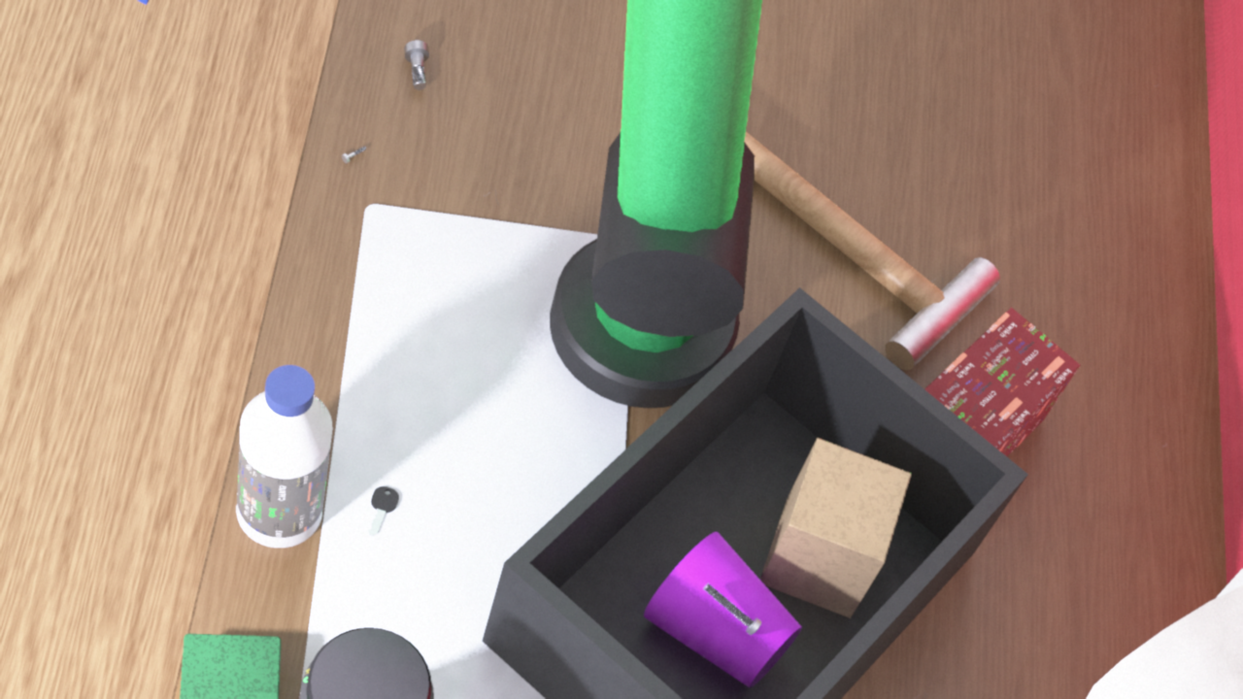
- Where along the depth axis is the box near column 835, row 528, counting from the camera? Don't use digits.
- One hundred forty-six centimetres.
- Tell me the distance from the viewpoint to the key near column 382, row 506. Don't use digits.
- One hundred fifty-two centimetres.
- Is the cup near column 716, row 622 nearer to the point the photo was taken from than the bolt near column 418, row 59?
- Yes.
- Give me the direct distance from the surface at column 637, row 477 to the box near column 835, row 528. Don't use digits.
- Thirteen centimetres.
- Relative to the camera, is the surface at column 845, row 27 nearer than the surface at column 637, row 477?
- No.
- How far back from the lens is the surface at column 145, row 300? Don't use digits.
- Two hundred fifty centimetres.
